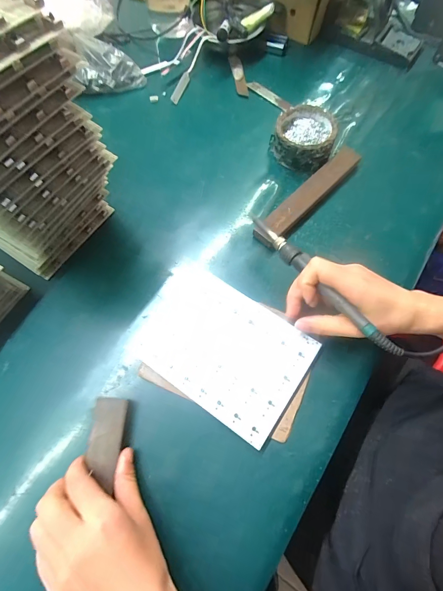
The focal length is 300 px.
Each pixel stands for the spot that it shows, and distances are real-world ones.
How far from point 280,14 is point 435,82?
0.941 feet

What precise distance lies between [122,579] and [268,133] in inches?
21.04

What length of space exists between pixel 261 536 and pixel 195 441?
10.0cm

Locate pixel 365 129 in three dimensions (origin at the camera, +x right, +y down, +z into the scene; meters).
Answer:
(0.223, -0.257, 0.471)

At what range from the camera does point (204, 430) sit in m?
0.32

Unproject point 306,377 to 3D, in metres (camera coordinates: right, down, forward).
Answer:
(0.091, 0.088, 0.326)

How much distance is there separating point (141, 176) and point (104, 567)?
0.43m

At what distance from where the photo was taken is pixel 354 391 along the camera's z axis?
323 mm

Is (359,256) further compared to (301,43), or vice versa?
(301,43)

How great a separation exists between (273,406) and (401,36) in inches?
25.57

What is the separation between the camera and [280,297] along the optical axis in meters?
0.37

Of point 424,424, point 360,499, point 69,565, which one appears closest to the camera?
point 69,565

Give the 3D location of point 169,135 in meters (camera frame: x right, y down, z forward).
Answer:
(-0.079, -0.244, 0.465)

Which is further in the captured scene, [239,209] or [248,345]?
[239,209]

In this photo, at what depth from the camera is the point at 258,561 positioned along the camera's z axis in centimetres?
26.7

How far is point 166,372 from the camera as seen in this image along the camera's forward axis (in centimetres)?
32.4

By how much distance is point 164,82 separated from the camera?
50.2 cm

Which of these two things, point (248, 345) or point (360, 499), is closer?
point (248, 345)

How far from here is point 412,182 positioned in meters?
0.43

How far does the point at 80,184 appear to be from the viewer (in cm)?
29.4

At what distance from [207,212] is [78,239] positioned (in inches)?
6.71

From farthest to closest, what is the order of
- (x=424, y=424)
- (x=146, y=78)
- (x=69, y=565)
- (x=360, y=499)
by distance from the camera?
(x=146, y=78) → (x=360, y=499) → (x=424, y=424) → (x=69, y=565)

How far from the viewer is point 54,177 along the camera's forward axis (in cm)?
27.2
